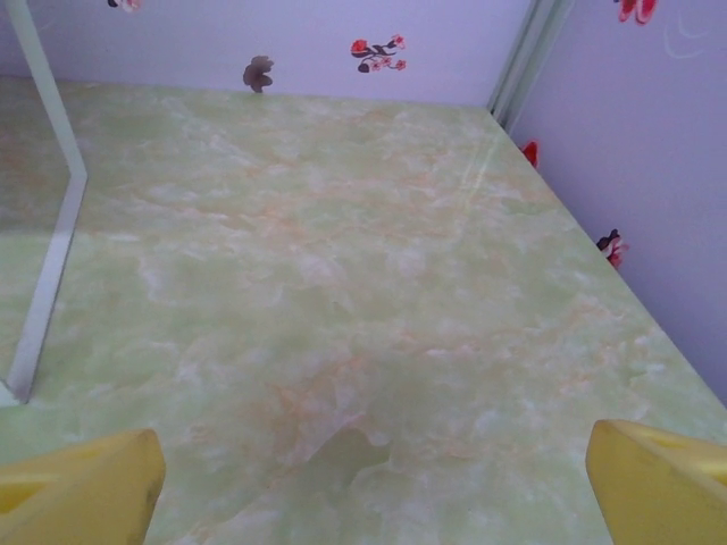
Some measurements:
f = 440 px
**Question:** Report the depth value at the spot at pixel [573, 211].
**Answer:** 50 cm.

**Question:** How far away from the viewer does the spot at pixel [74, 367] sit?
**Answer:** 25 cm.

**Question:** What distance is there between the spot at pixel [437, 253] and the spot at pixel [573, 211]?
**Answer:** 22 cm.

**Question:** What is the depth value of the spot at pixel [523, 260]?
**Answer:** 39 cm.

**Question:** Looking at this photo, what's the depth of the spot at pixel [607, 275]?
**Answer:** 40 cm.

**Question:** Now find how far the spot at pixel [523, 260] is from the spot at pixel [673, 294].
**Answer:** 14 cm.

